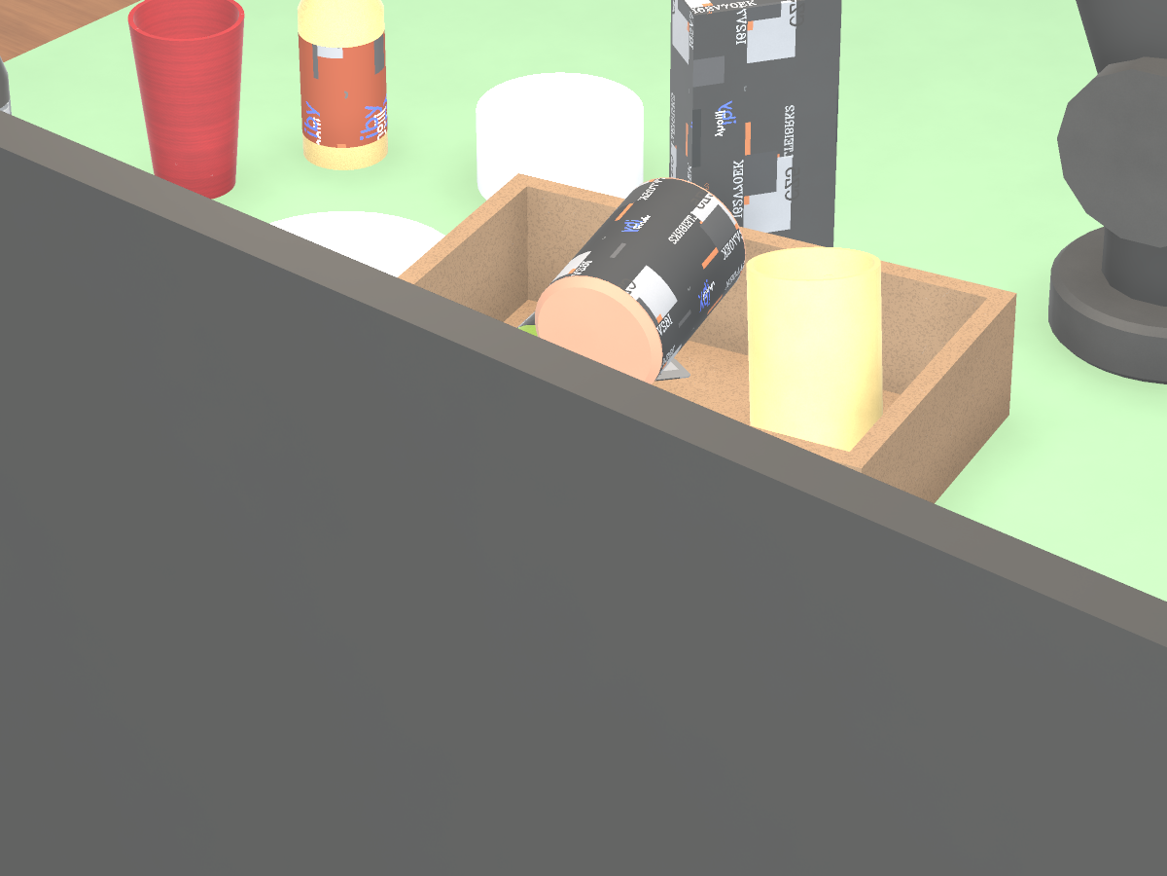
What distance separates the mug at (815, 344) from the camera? 2.06m
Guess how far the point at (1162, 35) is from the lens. 2.14m
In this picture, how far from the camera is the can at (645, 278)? 2.09m
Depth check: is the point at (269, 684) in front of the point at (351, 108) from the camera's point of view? yep
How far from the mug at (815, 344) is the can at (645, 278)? 0.10m
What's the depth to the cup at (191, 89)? 2.35m
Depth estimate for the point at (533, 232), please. 2.26m
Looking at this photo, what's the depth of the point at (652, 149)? 2.45m
